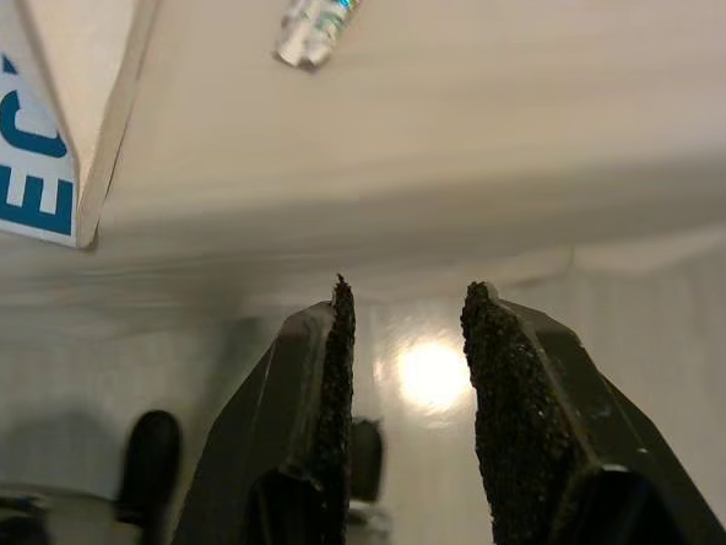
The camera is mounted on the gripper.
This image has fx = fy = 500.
The picture puts the spot at pixel (x=388, y=136) at a depth of 24.3 centimeters.
The distance from the camera to the spot at pixel (x=102, y=44) is 22.5 centimeters.
The estimated depth of the spot at pixel (x=160, y=50) from the camera is 23.7 centimeters.
